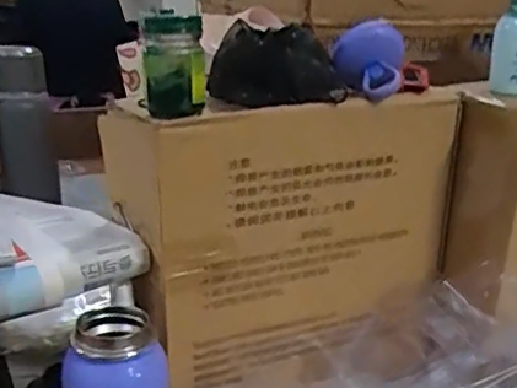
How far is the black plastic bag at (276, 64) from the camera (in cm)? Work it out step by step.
Edge pixels: (207, 81), (347, 89)
True span ≈ 10.9 cm
Apparent span = √((347 − 207)² + (89 − 81)²) = 140 px
Focal length ≈ 700 px
Distance from the camera = focal length × true span / apparent span = 700 × 10.9 / 140 = 54.5 cm
